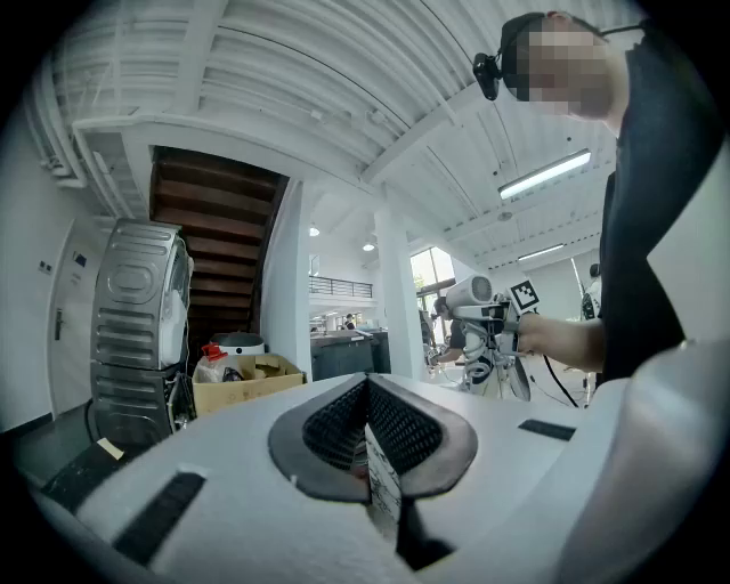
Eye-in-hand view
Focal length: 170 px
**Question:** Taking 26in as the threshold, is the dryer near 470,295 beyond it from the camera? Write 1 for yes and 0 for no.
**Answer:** 0

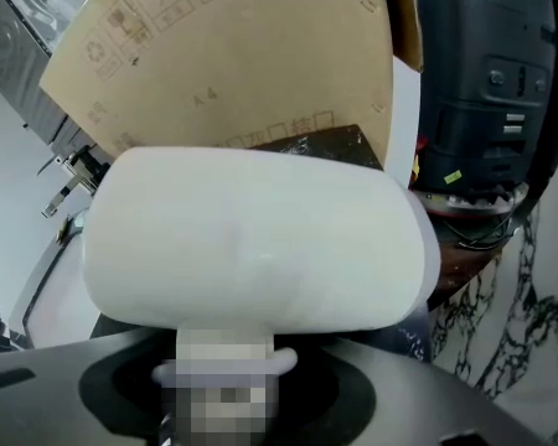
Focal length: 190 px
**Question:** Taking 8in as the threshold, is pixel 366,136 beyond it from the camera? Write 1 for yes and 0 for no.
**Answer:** 1

